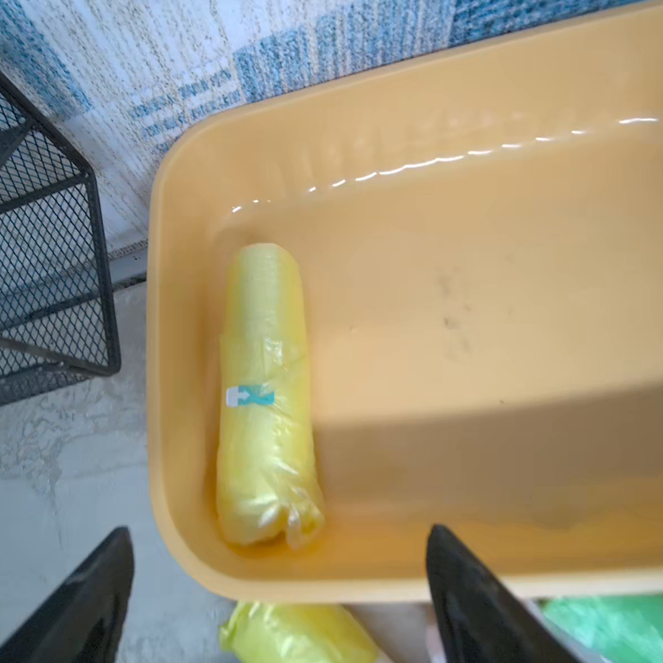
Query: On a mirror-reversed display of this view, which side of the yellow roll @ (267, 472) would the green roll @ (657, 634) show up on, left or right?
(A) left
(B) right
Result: A
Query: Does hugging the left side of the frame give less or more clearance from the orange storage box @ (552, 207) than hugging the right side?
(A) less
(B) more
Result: B
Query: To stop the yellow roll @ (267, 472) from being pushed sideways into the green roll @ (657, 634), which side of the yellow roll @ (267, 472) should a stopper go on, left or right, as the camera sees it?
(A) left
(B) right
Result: B
